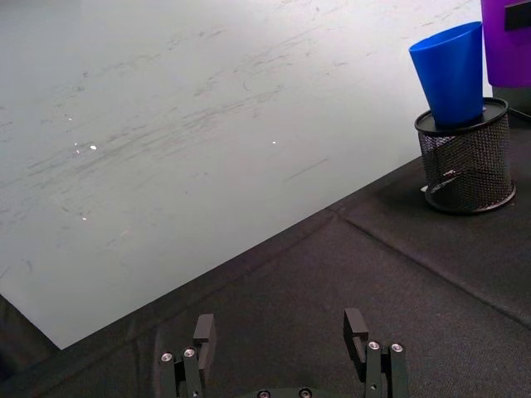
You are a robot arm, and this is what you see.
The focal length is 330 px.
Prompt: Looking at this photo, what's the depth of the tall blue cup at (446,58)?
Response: Maybe 29.4 centimeters.

